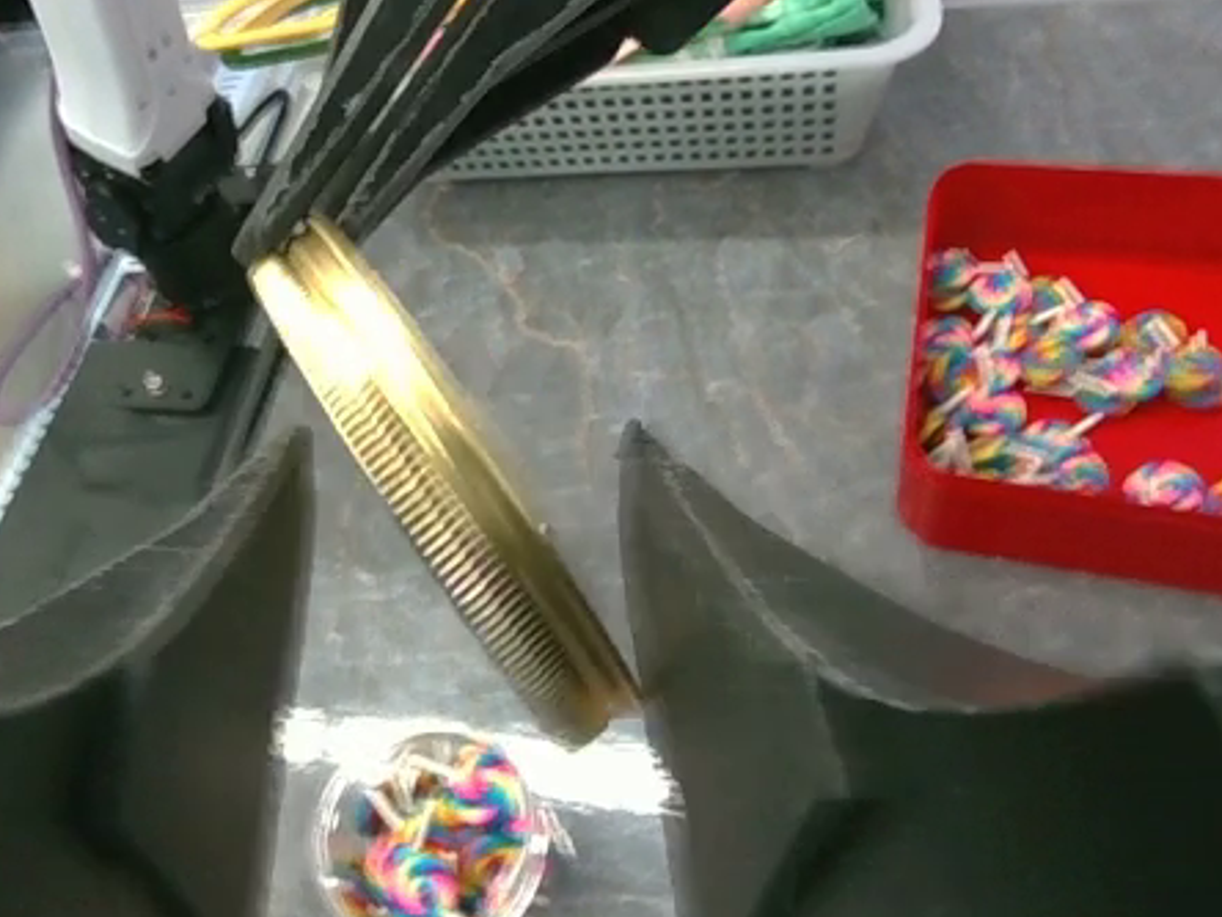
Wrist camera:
Quick check: the gold lid at (405, 422) wider than 25 millimetres?
no
How much distance separates the camera from the gold lid at (405, 422), in mm? Digits only.
119
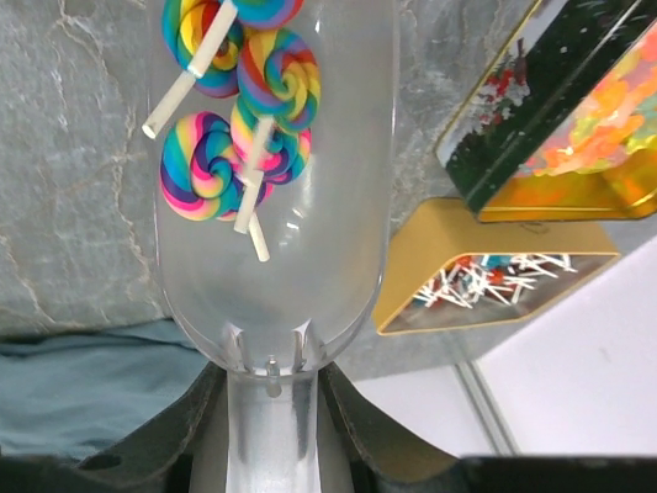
How much distance separates the camera from the rainbow swirl lollipop at (201, 185), in mm? Digits only.
108
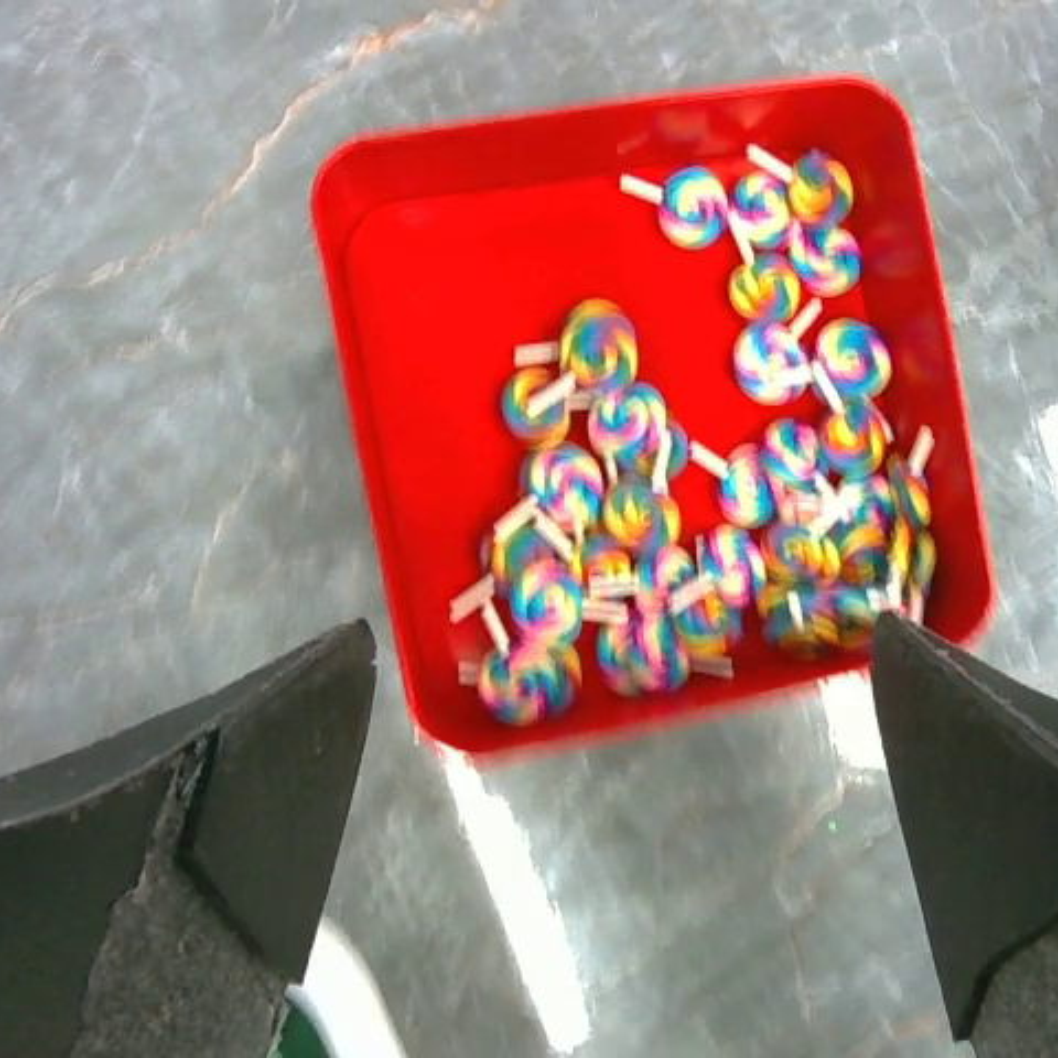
How much distance separates the camera from the red tray at (463, 232), in mm? Digits only.
305
